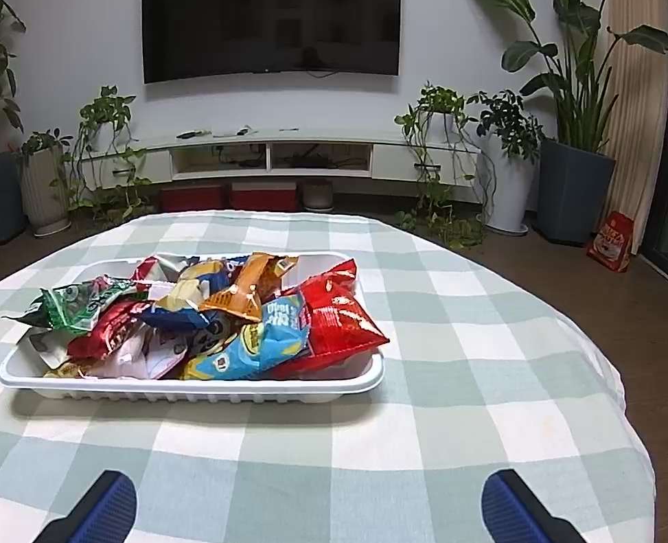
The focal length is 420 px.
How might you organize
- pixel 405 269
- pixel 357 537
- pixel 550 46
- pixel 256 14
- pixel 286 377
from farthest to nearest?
pixel 256 14
pixel 550 46
pixel 405 269
pixel 286 377
pixel 357 537

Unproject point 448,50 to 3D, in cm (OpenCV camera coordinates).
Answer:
(63.9, -125.8, 206.3)

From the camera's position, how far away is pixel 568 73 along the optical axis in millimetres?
1848

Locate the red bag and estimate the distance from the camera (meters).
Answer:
[341,316], 0.273 meters

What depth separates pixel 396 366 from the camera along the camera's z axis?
0.997ft

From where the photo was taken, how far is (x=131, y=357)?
0.834ft

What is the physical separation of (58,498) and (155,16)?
247.5 centimetres

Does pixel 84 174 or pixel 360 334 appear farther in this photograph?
pixel 84 174

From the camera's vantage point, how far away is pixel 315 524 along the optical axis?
0.596ft

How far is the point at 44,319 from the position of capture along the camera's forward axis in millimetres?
257

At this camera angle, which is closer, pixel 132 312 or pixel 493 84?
pixel 132 312

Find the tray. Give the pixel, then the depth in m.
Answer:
(196,389), 0.235 m

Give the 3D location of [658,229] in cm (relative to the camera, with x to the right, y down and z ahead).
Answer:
(201.9, -37.9, 206.2)

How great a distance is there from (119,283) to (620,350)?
1559 mm

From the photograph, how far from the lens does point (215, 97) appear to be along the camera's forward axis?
215.5 centimetres

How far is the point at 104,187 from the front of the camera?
198.6 centimetres

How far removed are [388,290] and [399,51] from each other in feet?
6.81

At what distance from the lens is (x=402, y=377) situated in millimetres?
293

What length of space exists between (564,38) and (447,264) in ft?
7.96
